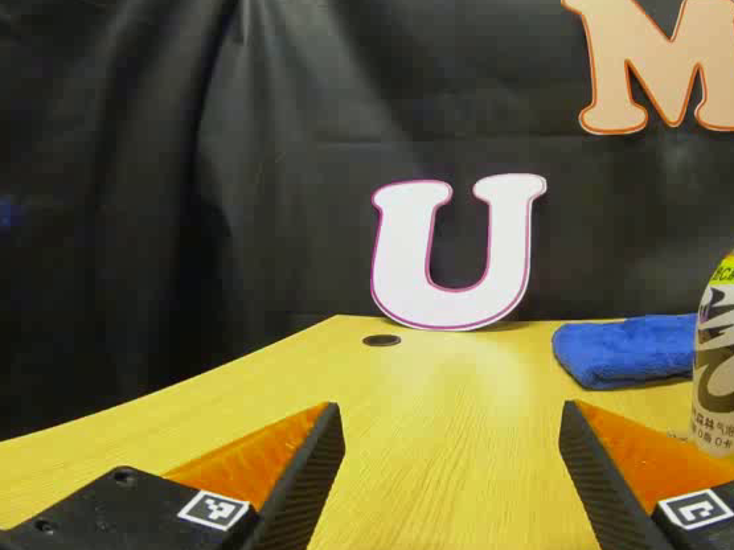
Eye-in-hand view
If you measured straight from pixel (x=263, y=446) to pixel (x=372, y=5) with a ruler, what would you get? 105.8 cm
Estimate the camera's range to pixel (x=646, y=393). 36.0 cm
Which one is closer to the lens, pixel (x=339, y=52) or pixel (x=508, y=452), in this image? Pixel (x=508, y=452)
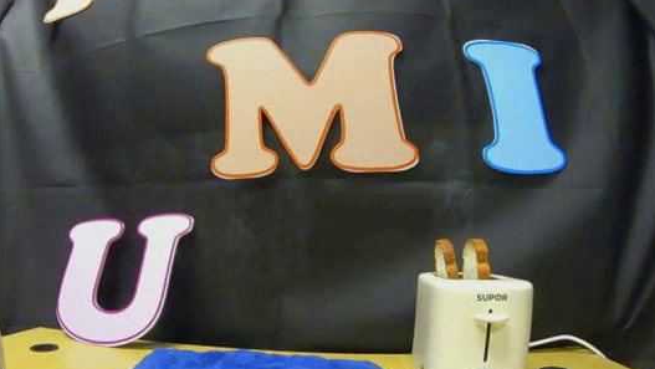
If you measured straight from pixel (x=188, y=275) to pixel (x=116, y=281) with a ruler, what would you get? 20.5 cm
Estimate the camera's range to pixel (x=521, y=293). 42.5 cm
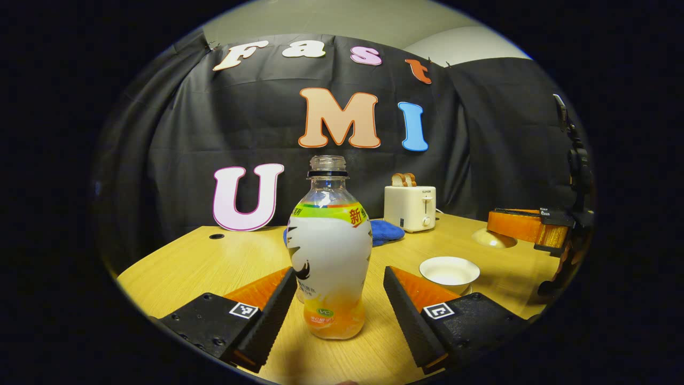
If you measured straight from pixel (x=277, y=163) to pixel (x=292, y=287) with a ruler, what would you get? 73.6 cm
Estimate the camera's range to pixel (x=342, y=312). 13.2 cm
